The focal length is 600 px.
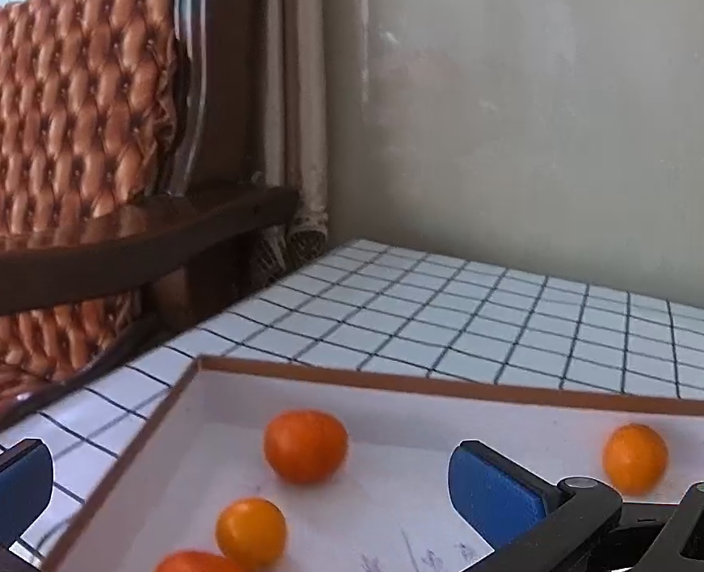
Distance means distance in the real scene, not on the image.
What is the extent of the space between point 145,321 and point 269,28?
38.6 centimetres

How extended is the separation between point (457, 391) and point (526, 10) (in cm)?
49.6

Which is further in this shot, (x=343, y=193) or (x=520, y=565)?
(x=343, y=193)

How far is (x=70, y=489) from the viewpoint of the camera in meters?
0.284

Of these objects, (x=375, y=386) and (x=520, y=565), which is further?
(x=375, y=386)

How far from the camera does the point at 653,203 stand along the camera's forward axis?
62.2 cm

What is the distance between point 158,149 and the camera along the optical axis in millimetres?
631

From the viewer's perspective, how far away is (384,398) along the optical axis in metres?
0.333

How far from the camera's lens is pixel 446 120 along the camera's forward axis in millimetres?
706

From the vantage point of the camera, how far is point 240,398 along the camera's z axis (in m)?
0.339

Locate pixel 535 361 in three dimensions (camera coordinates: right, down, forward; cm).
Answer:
(14.8, 5.9, 46.5)

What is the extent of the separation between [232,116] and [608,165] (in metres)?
0.436

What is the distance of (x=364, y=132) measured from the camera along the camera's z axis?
75.8 cm

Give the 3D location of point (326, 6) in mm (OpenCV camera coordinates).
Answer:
(-23, -361, 725)

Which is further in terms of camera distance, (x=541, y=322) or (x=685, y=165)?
(x=685, y=165)

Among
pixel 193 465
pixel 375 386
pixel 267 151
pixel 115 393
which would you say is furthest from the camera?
pixel 267 151

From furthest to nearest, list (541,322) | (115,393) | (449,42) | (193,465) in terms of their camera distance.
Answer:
(449,42), (541,322), (115,393), (193,465)

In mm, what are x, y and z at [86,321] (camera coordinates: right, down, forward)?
(-307, 41, 656)

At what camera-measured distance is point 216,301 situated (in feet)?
2.180

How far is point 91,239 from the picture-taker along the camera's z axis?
45.9 centimetres

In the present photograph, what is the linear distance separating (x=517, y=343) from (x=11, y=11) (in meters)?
0.828

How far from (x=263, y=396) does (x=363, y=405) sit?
0.188 feet

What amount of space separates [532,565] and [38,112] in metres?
0.806
